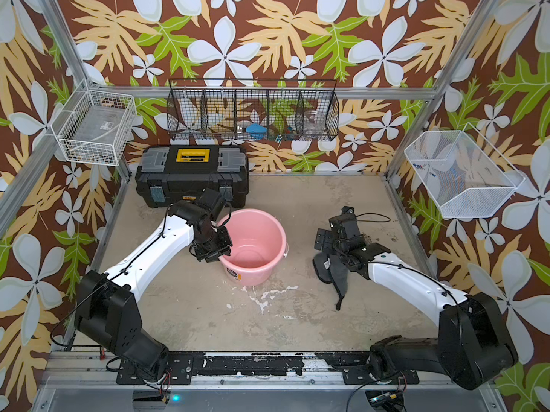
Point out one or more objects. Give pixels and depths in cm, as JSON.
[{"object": "blue item in basket", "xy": [257, 131], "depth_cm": 96.2}, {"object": "black yellow toolbox", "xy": [170, 176], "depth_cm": 98.3}, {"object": "black wire basket", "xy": [236, 108], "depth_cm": 99.0}]
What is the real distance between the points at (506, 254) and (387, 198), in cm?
49.7
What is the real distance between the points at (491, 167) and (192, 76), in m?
0.92
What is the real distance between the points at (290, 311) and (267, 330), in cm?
9.3
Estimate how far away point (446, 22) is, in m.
0.80
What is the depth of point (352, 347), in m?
0.80
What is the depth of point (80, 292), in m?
0.44
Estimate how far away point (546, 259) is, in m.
0.60
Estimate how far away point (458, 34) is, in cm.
82.6
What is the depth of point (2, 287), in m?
0.62
